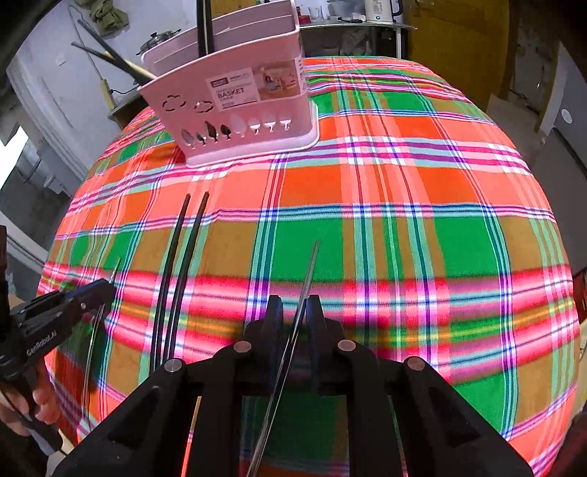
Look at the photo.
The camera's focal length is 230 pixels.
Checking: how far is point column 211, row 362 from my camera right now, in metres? Somewhere near 0.067 m.
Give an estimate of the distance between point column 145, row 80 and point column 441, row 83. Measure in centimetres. Somewhere around 38.4 cm.
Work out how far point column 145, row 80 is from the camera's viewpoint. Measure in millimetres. The camera is 131 mm from point column 145, row 80.
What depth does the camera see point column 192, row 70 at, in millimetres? Estimated at 121 mm.
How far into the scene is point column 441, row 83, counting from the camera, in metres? Somewhere near 0.217 m.
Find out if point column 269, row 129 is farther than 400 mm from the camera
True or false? False
